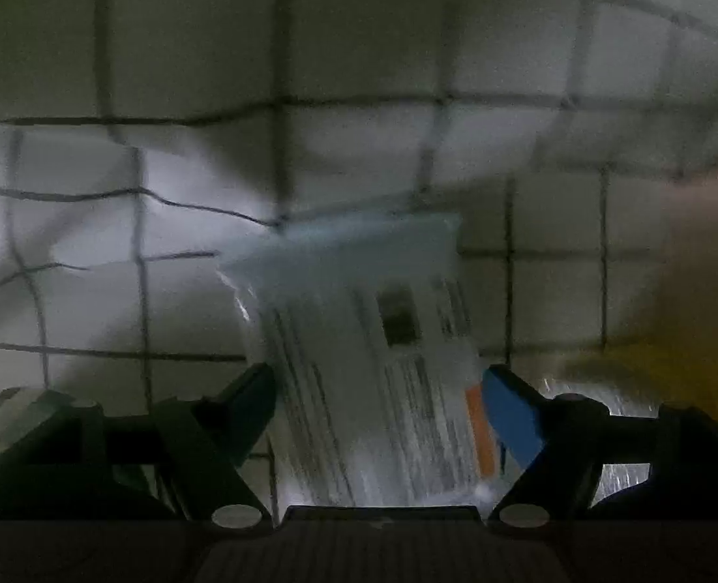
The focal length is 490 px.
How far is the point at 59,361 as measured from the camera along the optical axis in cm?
16.8

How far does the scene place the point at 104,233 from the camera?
0.16 m

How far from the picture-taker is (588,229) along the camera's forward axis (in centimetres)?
18.7

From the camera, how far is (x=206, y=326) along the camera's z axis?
0.576ft

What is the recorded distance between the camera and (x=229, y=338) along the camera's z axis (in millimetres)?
177

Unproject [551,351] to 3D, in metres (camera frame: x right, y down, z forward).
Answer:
(0.078, 0.025, 0.187)

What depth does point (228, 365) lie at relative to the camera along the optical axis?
0.18m

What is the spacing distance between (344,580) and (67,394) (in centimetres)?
16.2

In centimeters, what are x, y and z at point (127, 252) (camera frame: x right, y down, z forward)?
(-8.7, -1.4, 16.9)

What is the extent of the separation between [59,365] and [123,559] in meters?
0.15

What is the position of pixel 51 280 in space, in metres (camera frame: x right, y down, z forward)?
(-0.122, -0.002, 0.166)

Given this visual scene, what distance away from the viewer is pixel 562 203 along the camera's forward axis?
18.5 cm

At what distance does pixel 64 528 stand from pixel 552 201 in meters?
0.19

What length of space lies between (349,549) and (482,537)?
0.057ft

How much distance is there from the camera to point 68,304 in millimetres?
168

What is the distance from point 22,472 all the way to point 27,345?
0.13 metres

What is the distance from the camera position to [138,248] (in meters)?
0.17

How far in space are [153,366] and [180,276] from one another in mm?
36
